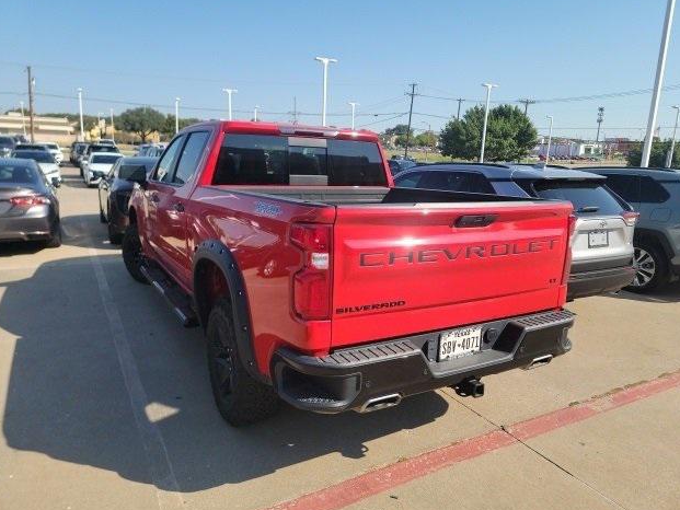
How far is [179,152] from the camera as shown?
193 inches

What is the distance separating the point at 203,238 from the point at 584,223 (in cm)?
373

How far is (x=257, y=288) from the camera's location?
279 centimetres

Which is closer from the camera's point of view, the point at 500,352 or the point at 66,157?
the point at 500,352

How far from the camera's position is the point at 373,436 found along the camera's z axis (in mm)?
3367

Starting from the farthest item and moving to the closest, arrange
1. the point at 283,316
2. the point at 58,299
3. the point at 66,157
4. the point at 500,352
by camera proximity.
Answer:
the point at 66,157, the point at 58,299, the point at 500,352, the point at 283,316

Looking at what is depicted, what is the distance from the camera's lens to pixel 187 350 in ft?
15.2

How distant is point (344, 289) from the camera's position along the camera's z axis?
245 cm

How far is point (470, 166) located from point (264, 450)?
428cm

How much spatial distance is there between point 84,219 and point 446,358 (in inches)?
474

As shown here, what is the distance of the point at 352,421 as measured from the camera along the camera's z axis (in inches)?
139

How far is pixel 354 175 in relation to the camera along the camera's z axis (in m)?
4.80

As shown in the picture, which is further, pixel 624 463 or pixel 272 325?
pixel 624 463

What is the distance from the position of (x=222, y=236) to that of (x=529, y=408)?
253 centimetres

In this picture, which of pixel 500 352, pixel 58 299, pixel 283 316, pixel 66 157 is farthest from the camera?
pixel 66 157

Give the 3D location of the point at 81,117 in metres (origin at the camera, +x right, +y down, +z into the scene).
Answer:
(-34.03, -18.10, 68.17)

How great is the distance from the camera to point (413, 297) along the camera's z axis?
267 cm

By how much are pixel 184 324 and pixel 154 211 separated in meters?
1.74

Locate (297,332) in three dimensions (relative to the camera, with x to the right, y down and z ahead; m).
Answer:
(-0.20, 0.37, 2.48)

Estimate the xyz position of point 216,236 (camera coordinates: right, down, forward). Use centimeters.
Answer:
(-83, -12, 346)

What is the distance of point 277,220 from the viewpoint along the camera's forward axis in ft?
8.47

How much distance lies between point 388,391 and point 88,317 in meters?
4.02

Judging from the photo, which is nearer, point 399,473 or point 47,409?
point 399,473
